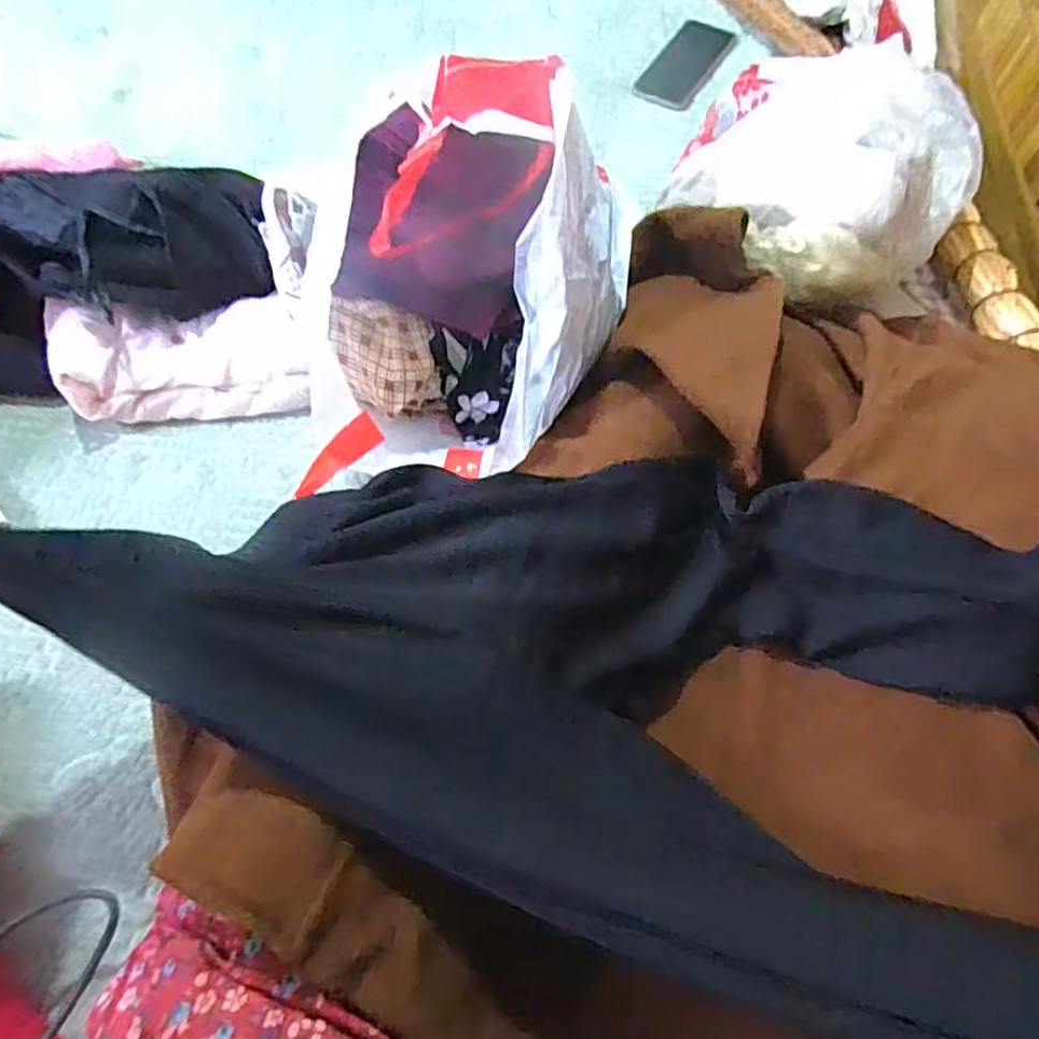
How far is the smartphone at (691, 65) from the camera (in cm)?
89.0
